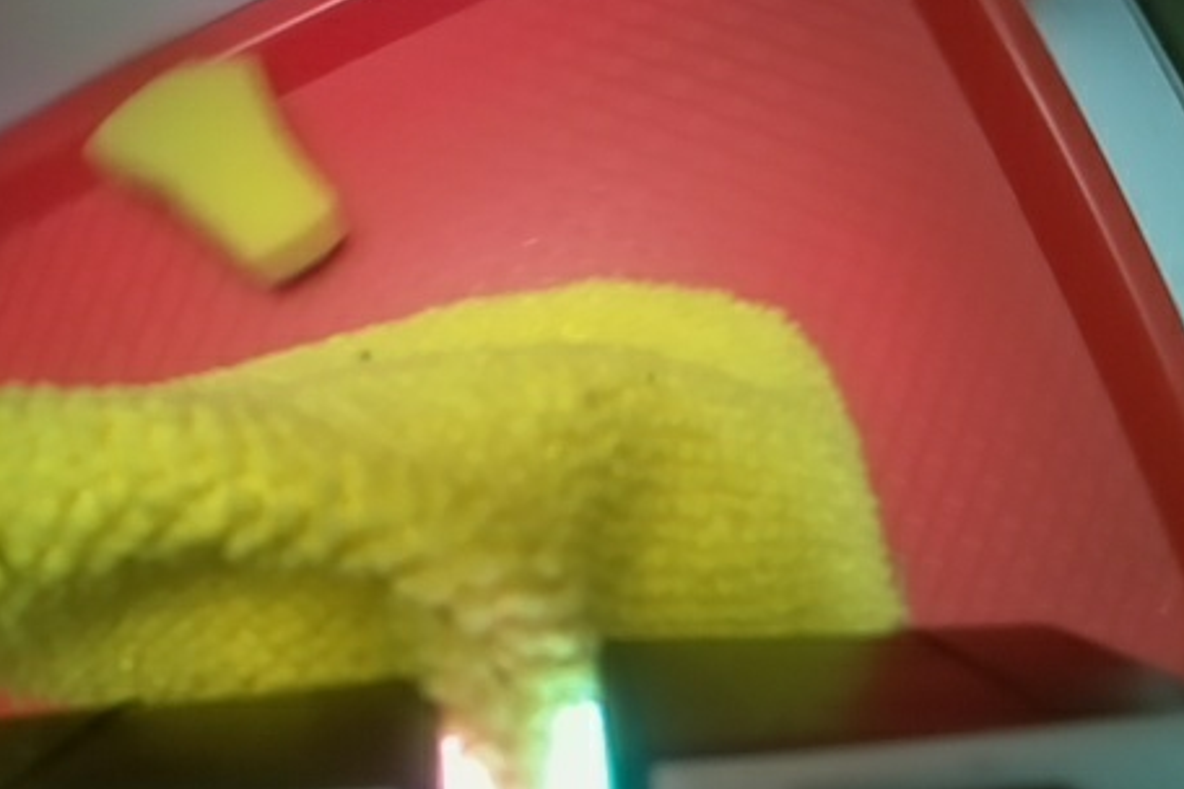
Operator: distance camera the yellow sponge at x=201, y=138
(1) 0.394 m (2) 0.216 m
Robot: 2
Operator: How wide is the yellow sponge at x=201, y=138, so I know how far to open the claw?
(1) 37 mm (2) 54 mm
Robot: 1
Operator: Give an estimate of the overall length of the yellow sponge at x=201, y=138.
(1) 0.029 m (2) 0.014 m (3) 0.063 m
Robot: 3
